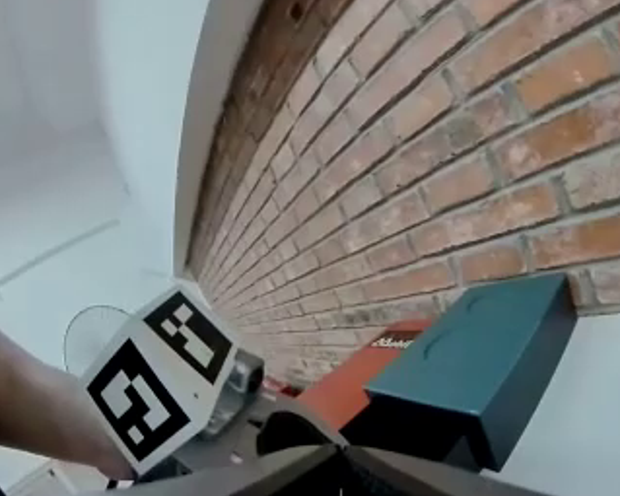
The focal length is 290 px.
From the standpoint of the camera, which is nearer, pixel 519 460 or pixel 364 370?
pixel 519 460

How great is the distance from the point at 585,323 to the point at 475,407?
0.774 feet

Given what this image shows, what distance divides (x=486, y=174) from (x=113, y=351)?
411 millimetres

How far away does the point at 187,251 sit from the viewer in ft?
6.678

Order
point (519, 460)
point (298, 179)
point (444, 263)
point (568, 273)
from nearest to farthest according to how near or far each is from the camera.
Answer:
point (519, 460), point (568, 273), point (444, 263), point (298, 179)

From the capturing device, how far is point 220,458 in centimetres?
13.7

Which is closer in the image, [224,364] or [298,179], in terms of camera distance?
[224,364]

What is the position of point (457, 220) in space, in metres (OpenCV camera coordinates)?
(0.210, -0.045, 0.395)

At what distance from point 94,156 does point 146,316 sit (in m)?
3.239

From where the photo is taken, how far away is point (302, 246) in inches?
30.93

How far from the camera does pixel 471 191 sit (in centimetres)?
36.4

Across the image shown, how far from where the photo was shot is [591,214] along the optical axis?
0.799 ft

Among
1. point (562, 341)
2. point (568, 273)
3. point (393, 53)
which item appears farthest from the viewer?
point (393, 53)

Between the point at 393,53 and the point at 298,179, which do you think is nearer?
the point at 393,53

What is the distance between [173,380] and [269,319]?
3.932 ft

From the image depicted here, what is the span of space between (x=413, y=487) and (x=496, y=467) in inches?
7.37

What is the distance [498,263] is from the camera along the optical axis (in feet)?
1.182

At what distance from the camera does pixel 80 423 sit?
0.149 m

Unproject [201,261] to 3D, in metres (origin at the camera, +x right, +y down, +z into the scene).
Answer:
(-0.738, 0.078, 1.962)

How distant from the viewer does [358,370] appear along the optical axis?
0.415 metres

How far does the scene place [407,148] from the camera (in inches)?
16.68

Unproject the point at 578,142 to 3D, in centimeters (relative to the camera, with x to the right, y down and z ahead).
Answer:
(27.5, -12.5, 23.7)

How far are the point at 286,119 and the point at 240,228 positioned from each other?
1.821ft
